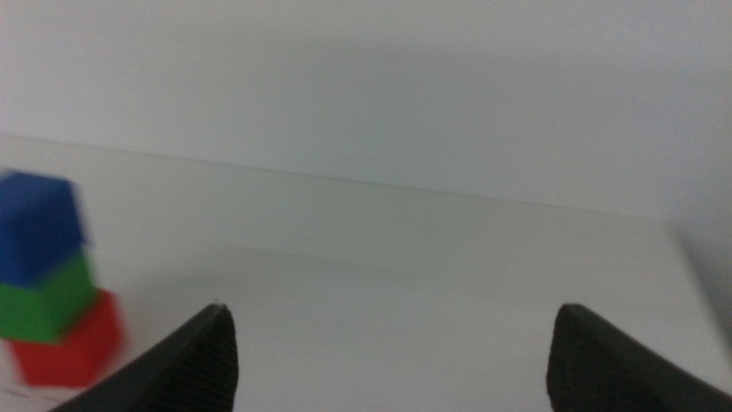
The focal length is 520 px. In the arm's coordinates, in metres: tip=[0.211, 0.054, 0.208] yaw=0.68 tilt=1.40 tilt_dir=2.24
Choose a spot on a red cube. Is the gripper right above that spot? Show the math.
Red cube: at (66, 364)
Going straight down, the gripper lands: below the image
Error right in the image ~ -0.200 m
Error up in the image ~ 0.167 m
Image right, in the arm's axes = (cos(yaw), sin(yaw)) = (cos(0.68), sin(0.68)) = (0.778, 0.629)
Image up, in the arm's axes = (-sin(yaw), cos(yaw)) = (-0.629, 0.778)
Move = error right * image right + error up * image up = -0.200 * (0.778, 0.629) + 0.167 * (-0.629, 0.778) = (-0.261, 0.004) m
New position = tip + move = (0.211, 0.054) + (-0.261, 0.004) = (-0.050, 0.058) m
Length of the move = sqrt((-0.261)**2 + 0.004**2) = 0.261 m
Lined up (within 0.02 m)? 0.261 >= 0.02, so no
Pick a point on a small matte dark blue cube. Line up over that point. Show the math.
Small matte dark blue cube: at (41, 236)
Going straight down, the gripper lands: below the image
Error right in the image ~ -0.200 m
Error up in the image ~ 0.179 m
Image right, in the arm's axes = (cos(yaw), sin(yaw)) = (cos(0.68), sin(0.68)) = (0.778, 0.629)
Image up, in the arm's axes = (-sin(yaw), cos(yaw)) = (-0.629, 0.778)
Move = error right * image right + error up * image up = -0.200 * (0.778, 0.629) + 0.179 * (-0.629, 0.778) = (-0.268, 0.013) m
New position = tip + move = (0.211, 0.054) + (-0.268, 0.013) = (-0.057, 0.067) m
Length of the move = sqrt((-0.268)**2 + 0.013**2) = 0.268 m
Lined up before the move (within 0.02 m)? 0.268 >= 0.02, so no
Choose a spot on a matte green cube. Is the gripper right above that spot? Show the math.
Matte green cube: at (41, 309)
Going straight down, the gripper lands: below the image
Error right in the image ~ -0.203 m
Error up in the image ~ 0.164 m
Image right, in the arm's axes = (cos(yaw), sin(yaw)) = (cos(0.68), sin(0.68)) = (0.778, 0.629)
Image up, in the arm's axes = (-sin(yaw), cos(yaw)) = (-0.629, 0.778)
Move = error right * image right + error up * image up = -0.203 * (0.778, 0.629) + 0.164 * (-0.629, 0.778) = (-0.261, 0.000) m
New position = tip + move = (0.211, 0.054) + (-0.261, 0.000) = (-0.050, 0.054) m
Length of the move = sqrt((-0.261)**2 + 0.000**2) = 0.261 m
Lined up (within 0.02 m)? 0.261 >= 0.02, so no
